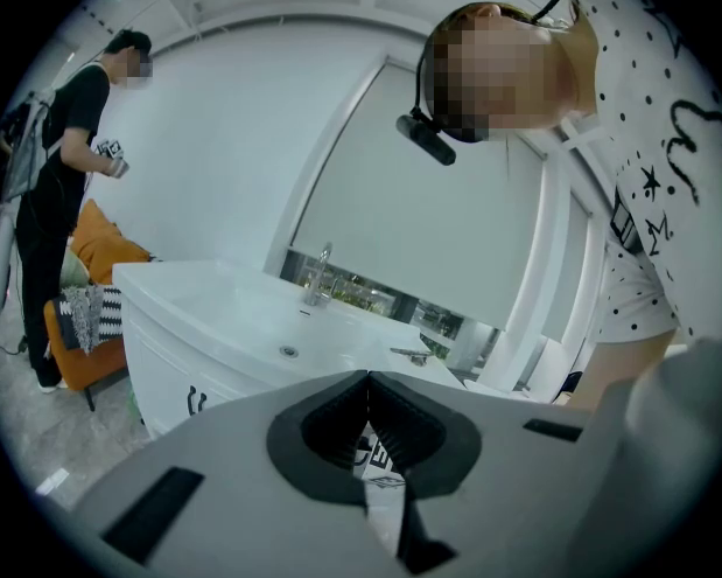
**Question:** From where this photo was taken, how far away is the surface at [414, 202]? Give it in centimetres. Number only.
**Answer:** 87

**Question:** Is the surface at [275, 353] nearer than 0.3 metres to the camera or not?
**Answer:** No.

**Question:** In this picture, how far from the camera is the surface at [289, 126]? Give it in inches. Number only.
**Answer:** 24

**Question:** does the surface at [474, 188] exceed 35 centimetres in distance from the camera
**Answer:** Yes.

